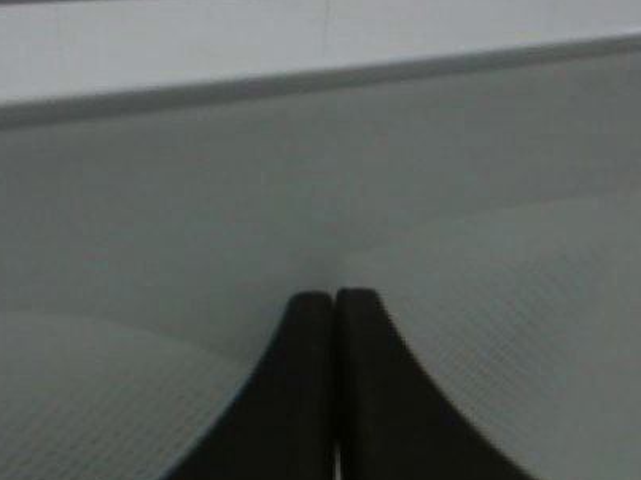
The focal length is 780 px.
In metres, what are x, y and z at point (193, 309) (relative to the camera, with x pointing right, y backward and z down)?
(-0.018, -0.114, 0.010)

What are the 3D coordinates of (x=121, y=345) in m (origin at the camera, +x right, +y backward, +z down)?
(-0.028, -0.112, 0.015)

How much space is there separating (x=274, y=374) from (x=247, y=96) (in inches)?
1.39

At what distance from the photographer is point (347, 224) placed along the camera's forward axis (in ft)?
0.393

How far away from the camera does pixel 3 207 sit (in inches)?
3.72

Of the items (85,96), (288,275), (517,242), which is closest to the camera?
(85,96)

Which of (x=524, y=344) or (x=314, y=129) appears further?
(x=524, y=344)

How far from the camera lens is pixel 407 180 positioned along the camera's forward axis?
121 mm

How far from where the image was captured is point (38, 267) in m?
0.100

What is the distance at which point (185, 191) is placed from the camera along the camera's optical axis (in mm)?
104

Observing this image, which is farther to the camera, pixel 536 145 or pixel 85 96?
pixel 536 145

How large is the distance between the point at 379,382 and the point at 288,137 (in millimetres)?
36

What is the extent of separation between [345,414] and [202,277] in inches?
1.13

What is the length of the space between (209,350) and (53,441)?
0.97 inches

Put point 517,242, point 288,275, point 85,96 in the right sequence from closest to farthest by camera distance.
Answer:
point 85,96
point 288,275
point 517,242

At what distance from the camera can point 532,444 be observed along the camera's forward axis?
0.602 feet

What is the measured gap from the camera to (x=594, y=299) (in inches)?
6.47

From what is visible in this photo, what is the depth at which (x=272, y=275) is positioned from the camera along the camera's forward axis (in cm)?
11.8

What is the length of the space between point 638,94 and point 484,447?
3.27 inches

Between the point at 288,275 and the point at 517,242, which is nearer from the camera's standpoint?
the point at 288,275

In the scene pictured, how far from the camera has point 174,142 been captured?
0.327ft

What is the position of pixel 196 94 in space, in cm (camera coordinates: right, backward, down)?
(-1.6, -9.8, -1.8)

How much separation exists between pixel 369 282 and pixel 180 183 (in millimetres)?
39
